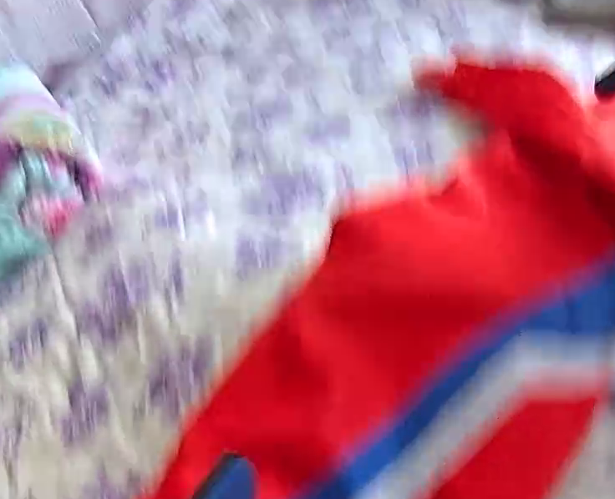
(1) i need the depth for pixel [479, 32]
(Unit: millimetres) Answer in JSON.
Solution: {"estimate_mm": 624}
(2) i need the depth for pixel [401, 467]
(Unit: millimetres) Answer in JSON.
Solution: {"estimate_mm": 207}
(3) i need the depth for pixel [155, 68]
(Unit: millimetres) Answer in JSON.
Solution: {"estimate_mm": 742}
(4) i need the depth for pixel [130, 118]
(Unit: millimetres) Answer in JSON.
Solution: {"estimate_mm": 652}
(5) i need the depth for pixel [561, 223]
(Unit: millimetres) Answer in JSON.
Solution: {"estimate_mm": 309}
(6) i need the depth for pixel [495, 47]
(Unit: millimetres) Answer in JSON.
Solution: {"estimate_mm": 574}
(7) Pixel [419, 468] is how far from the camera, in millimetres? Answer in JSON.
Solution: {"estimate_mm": 203}
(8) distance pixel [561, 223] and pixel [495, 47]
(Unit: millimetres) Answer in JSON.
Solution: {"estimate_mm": 359}
